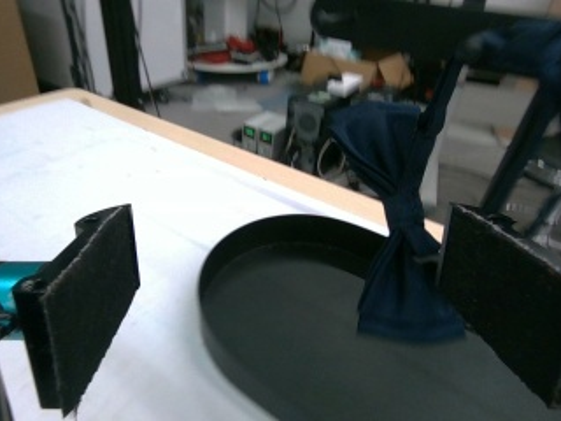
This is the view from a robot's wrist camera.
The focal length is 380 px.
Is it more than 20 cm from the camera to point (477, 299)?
No.
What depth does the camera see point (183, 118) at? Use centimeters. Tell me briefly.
Around 213.9 cm.
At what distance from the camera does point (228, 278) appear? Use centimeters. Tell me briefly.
Around 28.6 cm.
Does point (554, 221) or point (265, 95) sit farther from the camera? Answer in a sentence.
Point (265, 95) is more distant.
